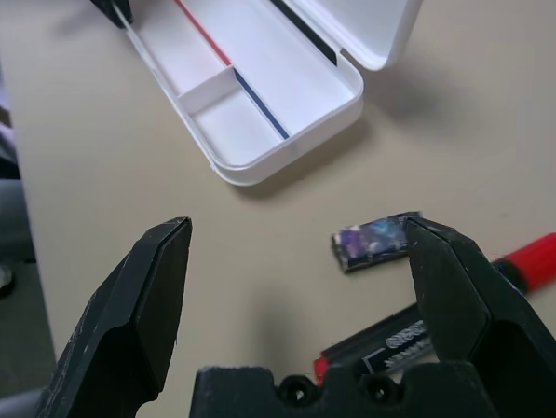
(1) If I'm looking through this camera, how far away is the surface at <27, 318> (meters)?
Solution: 0.990 m
(2) If I'm looking through this camera, how far away is the surface at <337, 160> (meters)?
Solution: 0.183 m
(3) If I'm looking through this camera, how far away is the marker at <535, 259> (meters)?
Solution: 0.148 m
(4) If I'm looking through this camera, how far away is the eraser at <378, 240> (meters)?
Solution: 0.158 m
(5) If I'm looking through this camera, how far away is the surface at <483, 217> (meters)?
Solution: 0.162 m
